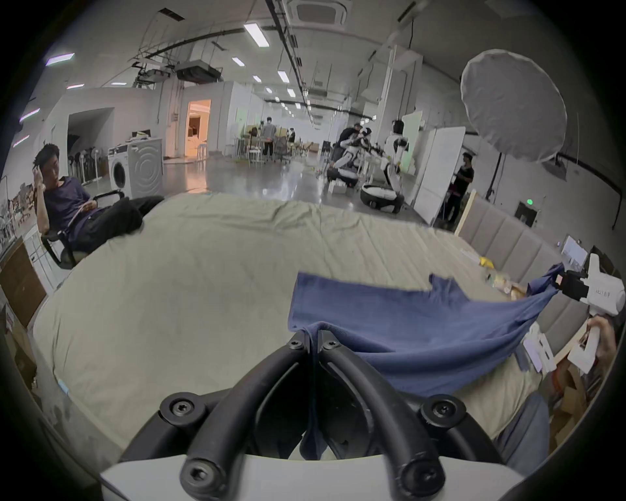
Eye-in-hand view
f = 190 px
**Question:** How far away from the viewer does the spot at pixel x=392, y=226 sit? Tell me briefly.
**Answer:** Approximately 0.97 m.

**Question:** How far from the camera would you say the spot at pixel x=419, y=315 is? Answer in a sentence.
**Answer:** Its depth is about 0.43 m.

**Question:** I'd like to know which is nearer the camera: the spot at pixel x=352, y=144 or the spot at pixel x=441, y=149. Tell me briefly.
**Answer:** the spot at pixel x=441, y=149

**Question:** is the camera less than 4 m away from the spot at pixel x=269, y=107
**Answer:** No

